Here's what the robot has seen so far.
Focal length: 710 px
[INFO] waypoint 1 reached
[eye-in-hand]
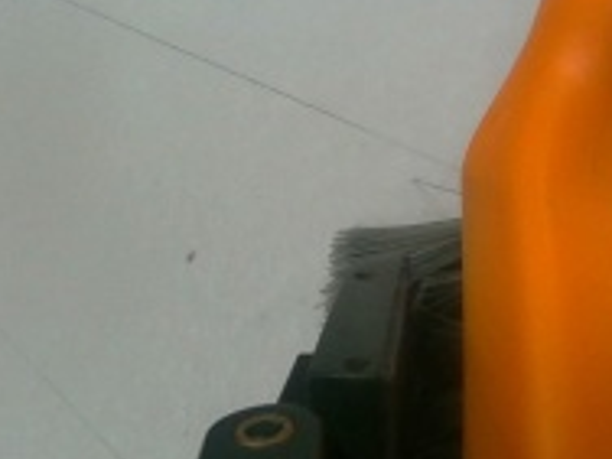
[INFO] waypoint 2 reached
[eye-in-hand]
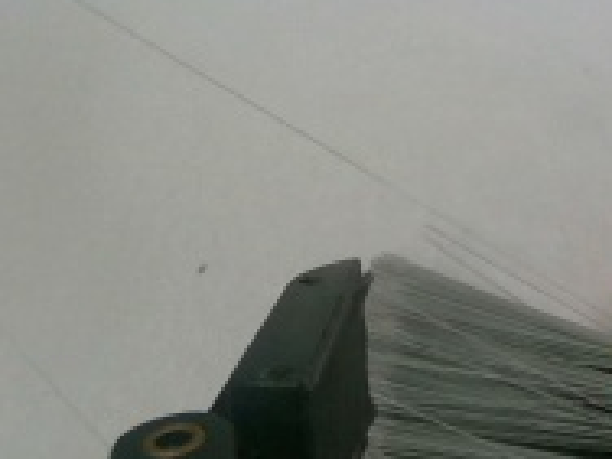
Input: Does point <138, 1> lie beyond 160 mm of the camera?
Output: yes
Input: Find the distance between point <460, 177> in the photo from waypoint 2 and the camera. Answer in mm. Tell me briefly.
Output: Close to 182 mm.
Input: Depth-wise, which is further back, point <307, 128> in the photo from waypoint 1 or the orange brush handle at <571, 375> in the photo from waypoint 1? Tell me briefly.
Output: The more distant is point <307, 128> in the photo from waypoint 1.
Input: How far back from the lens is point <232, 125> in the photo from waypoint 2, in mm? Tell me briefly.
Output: The camera is 220 mm from point <232, 125> in the photo from waypoint 2.
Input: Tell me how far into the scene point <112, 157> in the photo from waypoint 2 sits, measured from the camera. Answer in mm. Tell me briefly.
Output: The camera is 229 mm from point <112, 157> in the photo from waypoint 2.
